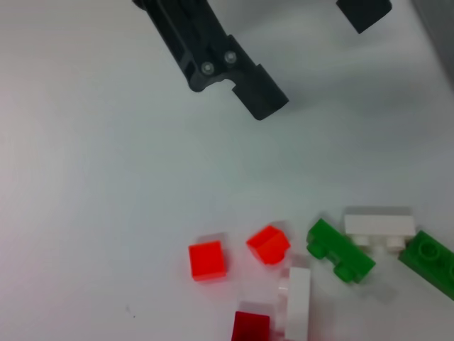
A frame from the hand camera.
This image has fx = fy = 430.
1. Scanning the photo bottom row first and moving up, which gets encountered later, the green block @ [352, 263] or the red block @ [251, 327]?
The green block.
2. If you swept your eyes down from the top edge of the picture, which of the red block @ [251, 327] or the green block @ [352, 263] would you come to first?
The green block.
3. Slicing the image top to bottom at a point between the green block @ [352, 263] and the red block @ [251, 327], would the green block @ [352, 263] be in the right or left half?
Right.
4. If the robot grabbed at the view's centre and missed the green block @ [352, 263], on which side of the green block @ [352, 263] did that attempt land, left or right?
Left.
